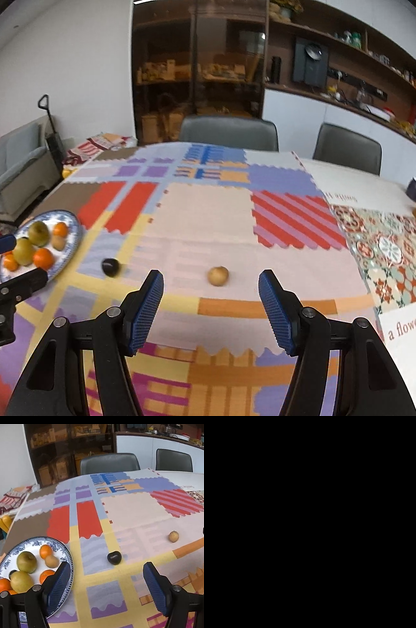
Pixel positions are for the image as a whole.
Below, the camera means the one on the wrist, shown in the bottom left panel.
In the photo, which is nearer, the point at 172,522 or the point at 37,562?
the point at 37,562

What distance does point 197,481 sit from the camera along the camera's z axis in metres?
0.579

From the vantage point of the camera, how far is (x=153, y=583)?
8.2 centimetres

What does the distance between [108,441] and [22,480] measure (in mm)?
1161

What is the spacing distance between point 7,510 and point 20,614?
117.4cm

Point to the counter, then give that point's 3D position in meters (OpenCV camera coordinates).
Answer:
[128, 507], at (0.083, -0.058, 0.382)

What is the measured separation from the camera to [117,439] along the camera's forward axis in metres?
0.920

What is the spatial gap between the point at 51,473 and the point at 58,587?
1371 mm

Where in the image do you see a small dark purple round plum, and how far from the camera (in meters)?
(114, 557), 0.228 meters

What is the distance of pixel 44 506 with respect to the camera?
445mm

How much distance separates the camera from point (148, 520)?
329 millimetres

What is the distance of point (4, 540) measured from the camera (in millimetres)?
1377

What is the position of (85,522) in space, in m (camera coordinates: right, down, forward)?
(-0.046, -0.011, 0.347)

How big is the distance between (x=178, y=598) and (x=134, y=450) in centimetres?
126.5

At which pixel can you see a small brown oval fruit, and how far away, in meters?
[51,561], 0.231 meters

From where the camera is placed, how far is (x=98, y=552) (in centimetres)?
26.5

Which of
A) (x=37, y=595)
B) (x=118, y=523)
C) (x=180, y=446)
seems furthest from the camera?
(x=180, y=446)

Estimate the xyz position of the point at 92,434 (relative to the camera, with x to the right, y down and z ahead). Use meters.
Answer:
(-0.101, -0.895, 0.968)

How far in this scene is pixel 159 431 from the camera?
1.180m

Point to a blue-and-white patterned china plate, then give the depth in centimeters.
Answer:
[66,553], 25.3 centimeters
